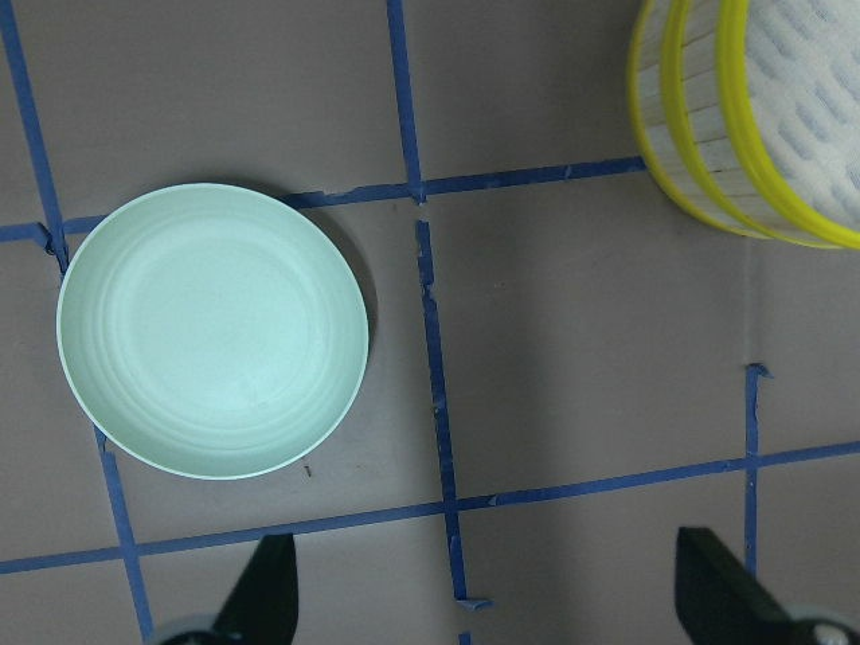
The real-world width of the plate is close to 8.1 in.
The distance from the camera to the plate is 17.2 in.
